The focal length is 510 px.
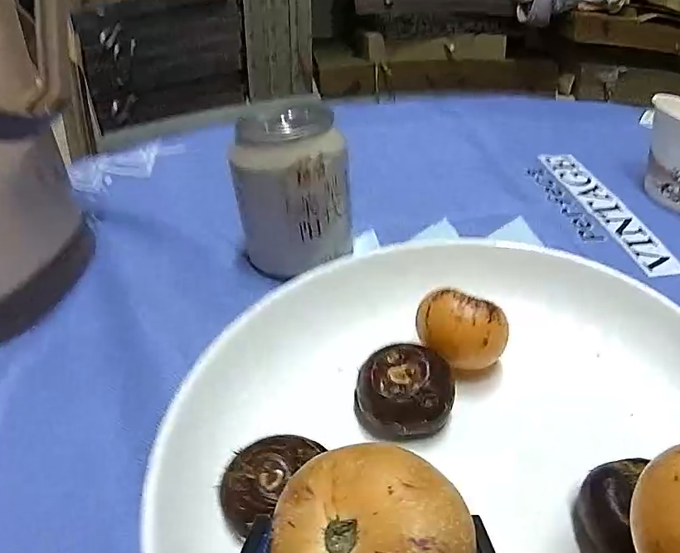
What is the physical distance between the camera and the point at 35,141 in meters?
0.277

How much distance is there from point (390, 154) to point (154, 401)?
284 millimetres

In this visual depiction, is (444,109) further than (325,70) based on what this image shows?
No

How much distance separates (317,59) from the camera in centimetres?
128.5

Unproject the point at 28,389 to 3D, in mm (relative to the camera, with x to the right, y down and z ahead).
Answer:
(-181, 54, 250)

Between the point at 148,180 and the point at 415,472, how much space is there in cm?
39.8

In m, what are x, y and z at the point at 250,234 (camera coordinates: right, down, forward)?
(-0.051, -0.025, 0.292)

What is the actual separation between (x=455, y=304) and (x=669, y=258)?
0.207 m

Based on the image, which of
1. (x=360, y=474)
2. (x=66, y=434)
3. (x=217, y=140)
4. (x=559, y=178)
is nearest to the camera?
(x=360, y=474)

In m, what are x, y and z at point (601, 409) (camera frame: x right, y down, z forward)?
(0.118, 0.055, 0.203)

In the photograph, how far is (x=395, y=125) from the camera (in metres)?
0.477

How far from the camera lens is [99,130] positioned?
120.6 centimetres

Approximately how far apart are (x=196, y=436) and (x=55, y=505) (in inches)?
3.42

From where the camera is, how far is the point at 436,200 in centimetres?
36.3

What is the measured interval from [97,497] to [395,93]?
1197 mm

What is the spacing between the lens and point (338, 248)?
0.979 ft

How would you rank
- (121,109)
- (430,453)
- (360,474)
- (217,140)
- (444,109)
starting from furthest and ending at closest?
1. (121,109)
2. (444,109)
3. (217,140)
4. (430,453)
5. (360,474)

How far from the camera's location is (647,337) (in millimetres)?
218

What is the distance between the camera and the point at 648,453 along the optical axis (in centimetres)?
18.3

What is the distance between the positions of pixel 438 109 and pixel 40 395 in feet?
1.465

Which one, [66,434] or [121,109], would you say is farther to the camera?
[121,109]

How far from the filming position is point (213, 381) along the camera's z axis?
197 mm
